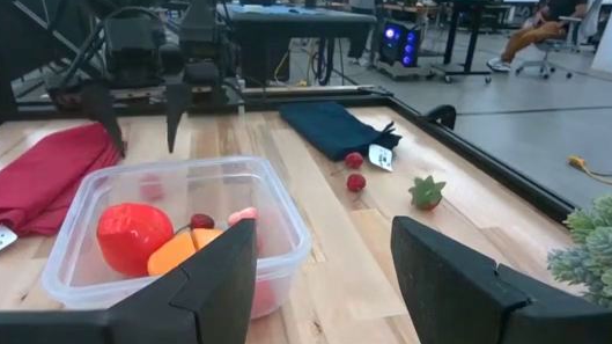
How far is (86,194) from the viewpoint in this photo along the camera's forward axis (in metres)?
0.302

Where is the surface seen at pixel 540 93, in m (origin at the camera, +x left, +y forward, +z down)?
(-2.534, 4.124, -0.851)

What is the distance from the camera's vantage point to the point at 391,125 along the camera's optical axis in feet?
1.900

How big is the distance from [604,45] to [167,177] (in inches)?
219.05

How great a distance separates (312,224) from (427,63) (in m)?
4.574

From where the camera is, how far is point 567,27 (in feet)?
13.625

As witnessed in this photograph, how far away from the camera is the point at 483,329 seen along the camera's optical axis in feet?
0.217

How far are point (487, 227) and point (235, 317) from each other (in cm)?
39.6

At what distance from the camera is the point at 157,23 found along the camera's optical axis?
39.6cm

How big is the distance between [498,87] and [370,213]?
446.5cm

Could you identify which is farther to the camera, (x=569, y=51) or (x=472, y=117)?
(x=569, y=51)

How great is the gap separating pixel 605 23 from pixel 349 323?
577.8 cm

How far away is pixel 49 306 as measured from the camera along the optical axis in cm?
28.3

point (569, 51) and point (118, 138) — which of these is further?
point (569, 51)

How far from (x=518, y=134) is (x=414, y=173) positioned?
2.904 m

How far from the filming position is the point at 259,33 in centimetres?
113.6

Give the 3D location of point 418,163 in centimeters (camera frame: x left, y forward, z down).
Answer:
(-16.1, 54.9, -1.2)

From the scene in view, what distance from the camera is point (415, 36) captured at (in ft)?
13.138

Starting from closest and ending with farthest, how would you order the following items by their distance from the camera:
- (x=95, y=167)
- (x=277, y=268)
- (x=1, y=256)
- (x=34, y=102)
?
(x=277, y=268)
(x=1, y=256)
(x=95, y=167)
(x=34, y=102)

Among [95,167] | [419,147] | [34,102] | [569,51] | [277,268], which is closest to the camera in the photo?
[277,268]

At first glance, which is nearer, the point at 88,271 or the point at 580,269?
the point at 580,269

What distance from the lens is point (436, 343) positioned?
0.083 meters

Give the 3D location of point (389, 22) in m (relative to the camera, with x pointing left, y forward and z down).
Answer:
(-0.903, 4.087, -1.623)
